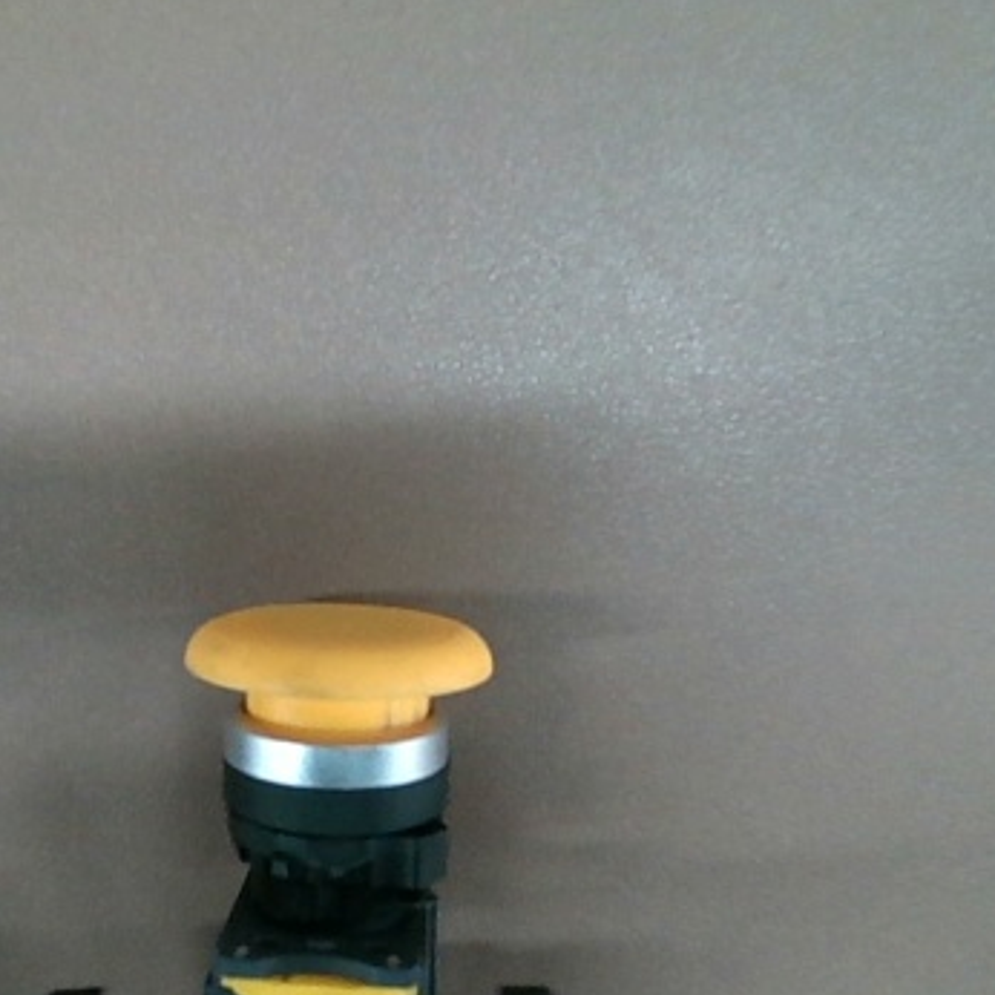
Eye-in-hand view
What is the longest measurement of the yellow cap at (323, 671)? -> 3.8 cm
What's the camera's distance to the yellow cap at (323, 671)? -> 13.8 cm
